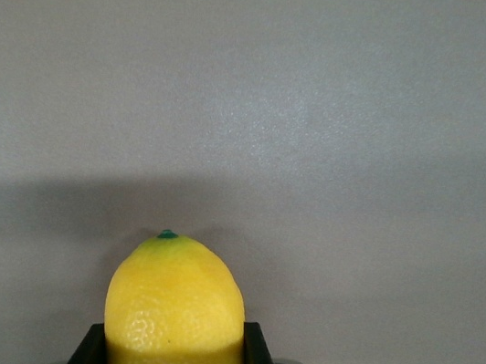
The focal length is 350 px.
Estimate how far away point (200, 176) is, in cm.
17.9
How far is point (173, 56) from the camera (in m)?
0.17
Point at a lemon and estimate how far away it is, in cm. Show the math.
Pixel: (174, 313)
Edges: (105, 328), (242, 328)
Apparent span = 242 - 105 = 137 px
Physical span: about 5.6 cm
Depth = focal length * physical span / apparent span = 350 * 5.6 / 137 = 14.3 cm
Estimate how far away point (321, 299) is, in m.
0.19
